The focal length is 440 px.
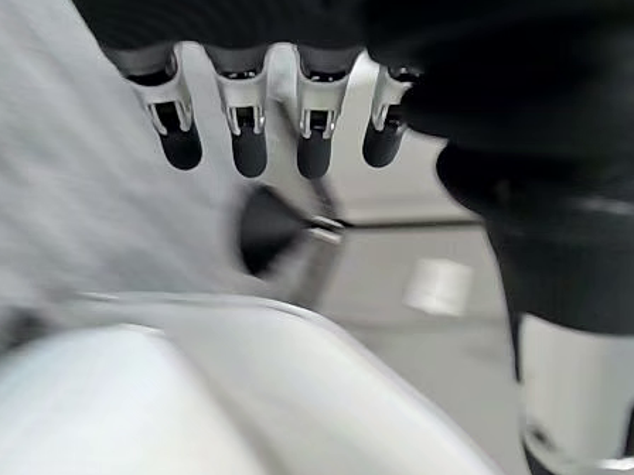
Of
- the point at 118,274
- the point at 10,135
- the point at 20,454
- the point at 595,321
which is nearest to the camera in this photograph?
the point at 595,321

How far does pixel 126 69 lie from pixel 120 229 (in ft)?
2.275

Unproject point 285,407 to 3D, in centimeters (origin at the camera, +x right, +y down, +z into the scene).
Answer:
(-3.3, 17.1, 43.2)

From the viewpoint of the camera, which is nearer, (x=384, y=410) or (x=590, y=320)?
(x=590, y=320)

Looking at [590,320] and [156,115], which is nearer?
[590,320]

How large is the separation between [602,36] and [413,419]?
0.437m

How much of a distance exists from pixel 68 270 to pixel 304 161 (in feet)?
2.021

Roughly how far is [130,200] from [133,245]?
3.09 inches

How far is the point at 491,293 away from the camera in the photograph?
1.064m

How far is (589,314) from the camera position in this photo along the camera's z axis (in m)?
0.060

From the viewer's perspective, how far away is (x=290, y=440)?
45.6 cm

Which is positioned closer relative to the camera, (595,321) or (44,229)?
(595,321)

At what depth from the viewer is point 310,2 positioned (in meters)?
0.068

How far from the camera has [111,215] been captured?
73.4 centimetres

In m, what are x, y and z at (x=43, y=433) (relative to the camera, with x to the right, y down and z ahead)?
(-0.208, 0.149, 0.324)

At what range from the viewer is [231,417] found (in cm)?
43.8

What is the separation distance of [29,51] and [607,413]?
0.777m

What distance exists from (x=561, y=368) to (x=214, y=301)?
38.5 cm

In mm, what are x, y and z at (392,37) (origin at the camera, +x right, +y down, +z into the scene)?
(10, -26, 60)

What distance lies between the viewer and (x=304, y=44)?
3.42 inches

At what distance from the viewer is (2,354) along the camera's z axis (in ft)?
1.954

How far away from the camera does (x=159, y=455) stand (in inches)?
14.50

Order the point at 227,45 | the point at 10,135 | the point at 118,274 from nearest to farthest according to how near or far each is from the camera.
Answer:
the point at 227,45 → the point at 10,135 → the point at 118,274
